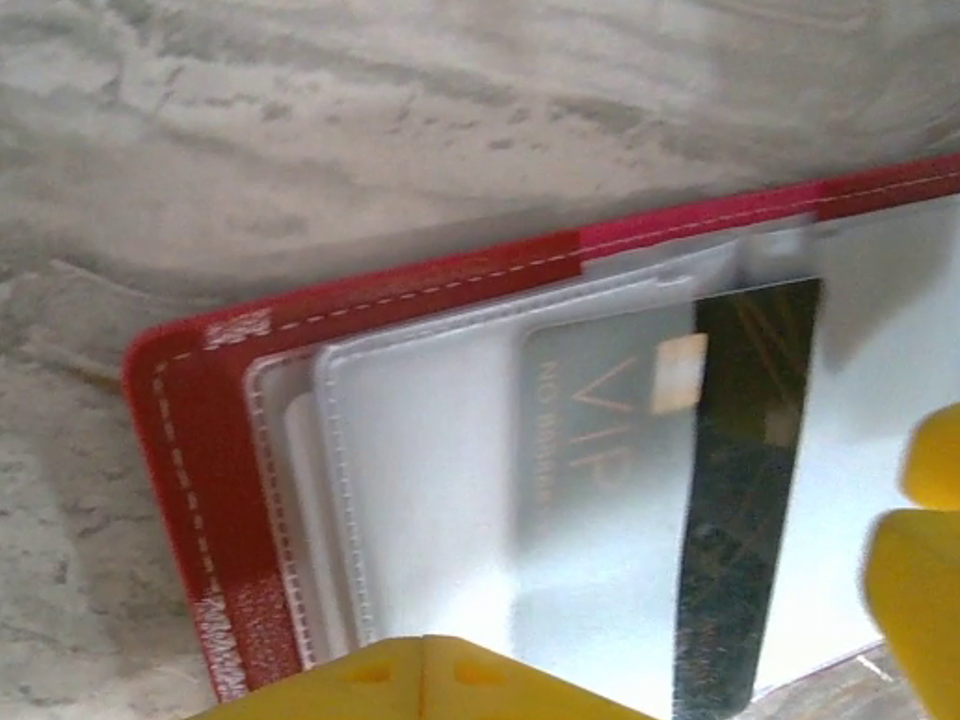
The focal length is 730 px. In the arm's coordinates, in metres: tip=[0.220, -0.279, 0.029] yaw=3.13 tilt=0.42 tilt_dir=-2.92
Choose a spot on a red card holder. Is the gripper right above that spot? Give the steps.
Red card holder: pixel (185, 365)
Going straight down, the gripper lands at: (387, 624)
Error right in the picture ≈ -0.022 m
Error up in the picture ≈ 0.041 m
Picture right, in the arm's axes = (cos(yaw), sin(yaw)) = (cos(3.13), sin(3.13)) = (-1.000, 0.012)
Picture up, in the arm's axes = (-sin(yaw), cos(yaw)) = (-0.012, -1.000)
Move = error right * picture right + error up * picture up = -0.022 * (-1.000, 0.012) + 0.041 * (-0.012, -1.000) = (0.022, -0.041) m
New position = tip + move = (0.220, -0.279) + (0.022, -0.041) = (0.242, -0.320) m
Distance to move = sqrt(0.022^2 + (-0.041)^2) = 0.047 m
Lined up (within 0.02 m)? 0.047 >= 0.02, so no
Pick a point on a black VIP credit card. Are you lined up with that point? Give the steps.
Black VIP credit card: pixel (659, 415)
Going straight down, the gripper lands at: (387, 624)
Error right in the picture ≈ 0.043 m
Error up in the picture ≈ 0.026 m
Picture right, in the arm's axes = (cos(yaw), sin(yaw)) = (cos(3.13), sin(3.13)) = (-1.000, 0.012)
Picture up, in the arm's axes = (-sin(yaw), cos(yaw)) = (-0.012, -1.000)
Move = error right * picture right + error up * picture up = 0.043 * (-1.000, 0.012) + 0.026 * (-0.012, -1.000) = (-0.043, -0.025) m
New position = tip + move = (0.220, -0.279) + (-0.043, -0.025) = (0.177, -0.304) m
Distance to move = sqrt((-0.043)^2 + (-0.025)^2) = 0.050 m
Lined up (within 0.02 m)? 0.050 >= 0.02, so no
